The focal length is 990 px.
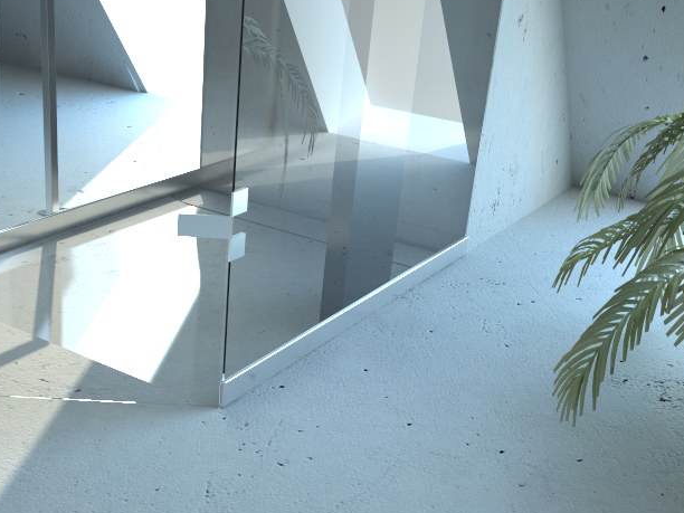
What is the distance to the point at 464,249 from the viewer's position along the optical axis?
3.03 m

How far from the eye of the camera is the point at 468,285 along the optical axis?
9.24 feet

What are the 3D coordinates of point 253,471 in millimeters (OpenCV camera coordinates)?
(-165, 401, 1826)

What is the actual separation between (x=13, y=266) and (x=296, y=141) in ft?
2.02

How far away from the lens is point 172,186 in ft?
6.10

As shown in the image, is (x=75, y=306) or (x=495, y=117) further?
(x=495, y=117)

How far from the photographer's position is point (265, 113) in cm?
190

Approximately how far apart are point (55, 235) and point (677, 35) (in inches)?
81.6

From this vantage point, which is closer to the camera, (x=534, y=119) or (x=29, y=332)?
(x=29, y=332)

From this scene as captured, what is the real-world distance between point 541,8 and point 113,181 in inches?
66.9

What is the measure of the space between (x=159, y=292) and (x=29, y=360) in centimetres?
31

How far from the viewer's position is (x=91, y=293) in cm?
192

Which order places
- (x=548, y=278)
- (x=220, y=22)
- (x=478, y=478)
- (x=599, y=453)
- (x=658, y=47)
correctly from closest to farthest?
(x=220, y=22), (x=478, y=478), (x=599, y=453), (x=548, y=278), (x=658, y=47)

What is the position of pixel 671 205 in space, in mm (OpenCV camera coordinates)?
(618, -95, 1947)

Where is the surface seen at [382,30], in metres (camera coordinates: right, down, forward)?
(0.09, -0.49, 2.23)

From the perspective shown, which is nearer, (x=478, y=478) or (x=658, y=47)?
(x=478, y=478)

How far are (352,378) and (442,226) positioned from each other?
0.76 metres

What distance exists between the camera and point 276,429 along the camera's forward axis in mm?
1975

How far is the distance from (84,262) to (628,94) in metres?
2.14

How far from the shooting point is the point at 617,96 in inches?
135

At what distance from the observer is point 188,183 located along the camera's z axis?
1860mm

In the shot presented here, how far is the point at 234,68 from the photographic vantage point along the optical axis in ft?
5.88

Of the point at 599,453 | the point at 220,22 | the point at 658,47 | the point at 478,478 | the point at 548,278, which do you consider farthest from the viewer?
the point at 658,47
